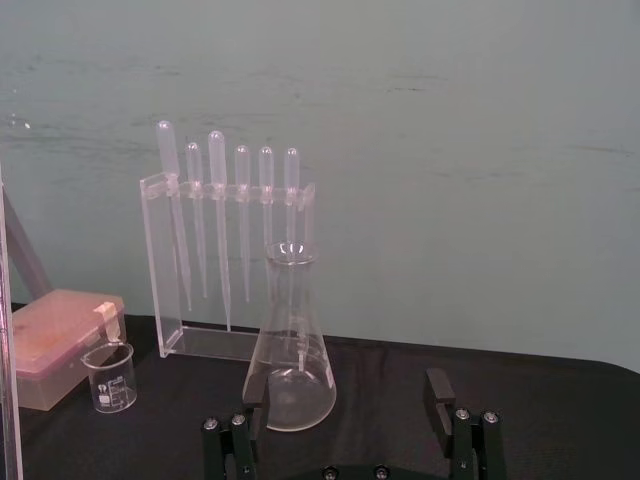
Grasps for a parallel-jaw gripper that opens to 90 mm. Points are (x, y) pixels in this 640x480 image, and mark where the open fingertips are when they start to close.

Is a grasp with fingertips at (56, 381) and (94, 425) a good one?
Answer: No

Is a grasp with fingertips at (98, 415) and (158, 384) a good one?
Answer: No

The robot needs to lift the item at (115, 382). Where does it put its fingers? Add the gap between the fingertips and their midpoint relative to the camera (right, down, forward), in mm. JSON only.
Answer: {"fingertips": [[74, 392], [148, 369]], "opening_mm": 60, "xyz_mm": [-190, 121, 352]}

